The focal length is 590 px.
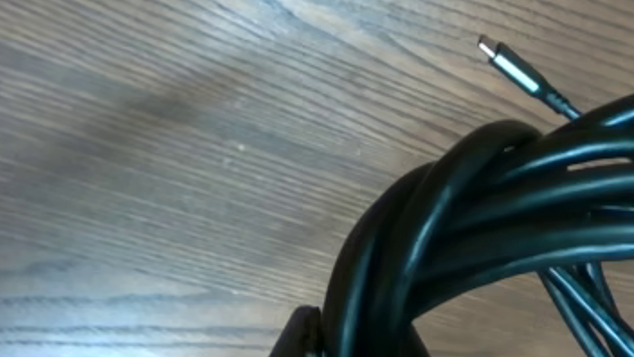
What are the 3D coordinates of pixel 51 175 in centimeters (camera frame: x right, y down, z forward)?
(-12.8, -0.2, 29.4)

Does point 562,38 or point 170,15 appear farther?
point 562,38

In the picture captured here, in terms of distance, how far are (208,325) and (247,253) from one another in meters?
0.045

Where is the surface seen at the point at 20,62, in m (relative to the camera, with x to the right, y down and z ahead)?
(-0.137, -0.055, 0.279)

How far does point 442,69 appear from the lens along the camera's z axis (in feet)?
1.075

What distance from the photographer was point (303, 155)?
32.1 cm

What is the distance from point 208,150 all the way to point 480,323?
0.203 meters

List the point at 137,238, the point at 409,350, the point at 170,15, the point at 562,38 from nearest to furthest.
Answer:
the point at 409,350, the point at 170,15, the point at 137,238, the point at 562,38

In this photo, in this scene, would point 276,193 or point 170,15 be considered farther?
point 276,193

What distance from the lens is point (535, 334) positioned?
38.5cm

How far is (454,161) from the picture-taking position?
0.096 metres

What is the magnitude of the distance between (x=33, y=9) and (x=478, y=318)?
0.302 meters

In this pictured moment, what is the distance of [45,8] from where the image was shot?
0.276 meters

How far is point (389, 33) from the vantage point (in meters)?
0.316

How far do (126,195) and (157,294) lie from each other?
56 millimetres

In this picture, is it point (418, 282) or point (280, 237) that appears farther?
point (280, 237)

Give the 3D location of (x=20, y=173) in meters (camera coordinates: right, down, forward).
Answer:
(-0.141, -0.003, 0.291)

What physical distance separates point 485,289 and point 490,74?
135 mm

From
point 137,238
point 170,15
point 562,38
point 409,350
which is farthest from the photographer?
point 562,38

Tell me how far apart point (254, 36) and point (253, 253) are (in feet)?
0.381

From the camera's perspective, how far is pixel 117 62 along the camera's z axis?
0.947 feet

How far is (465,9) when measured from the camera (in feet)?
1.059

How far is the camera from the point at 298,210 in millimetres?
327
